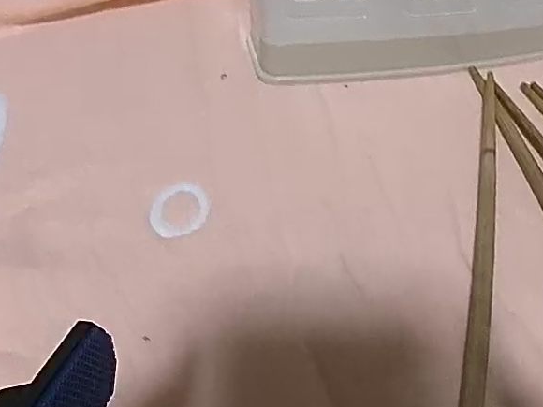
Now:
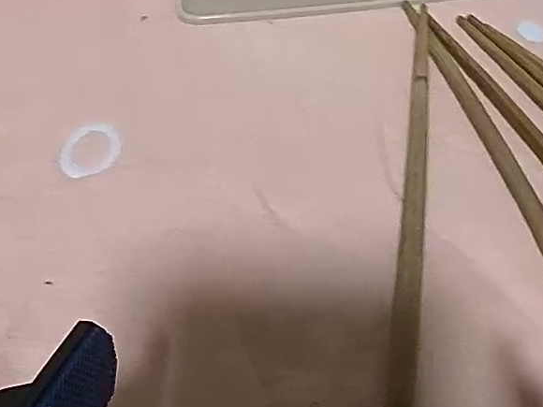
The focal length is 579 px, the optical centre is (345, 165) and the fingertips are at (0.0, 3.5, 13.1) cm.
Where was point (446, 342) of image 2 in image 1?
[508, 402]
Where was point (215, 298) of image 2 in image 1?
[298, 356]
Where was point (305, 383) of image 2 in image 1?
out of view
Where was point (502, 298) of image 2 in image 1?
out of view
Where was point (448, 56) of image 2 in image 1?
[513, 125]
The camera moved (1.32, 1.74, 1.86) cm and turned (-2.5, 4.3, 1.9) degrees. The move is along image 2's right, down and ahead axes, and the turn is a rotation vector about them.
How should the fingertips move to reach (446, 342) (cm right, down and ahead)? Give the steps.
In image 1: (508, 402)
Lens distortion: too large to triangulate
Estimated depth: about 16.4 cm
Right of the camera: about 3.0 cm
Down from the camera: about 5.2 cm
From the fingertips = (right, down, depth) - fingertips = (3.0, 5.2, 16.4) - (0.0, 3.5, 13.1) = (3.0, 1.7, 3.3) cm
Between the fingers? no
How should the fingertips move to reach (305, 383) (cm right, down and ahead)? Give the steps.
In image 1: out of view, so can't triangulate
Estimated depth: about 15.2 cm
Right of the camera: about -1.1 cm
Down from the camera: about 6.0 cm
From the fingertips = (right, down, depth) - fingertips = (-1.1, 6.0, 15.2) - (0.0, 3.5, 13.1) = (-1.1, 2.5, 2.1) cm
Between the fingers? no
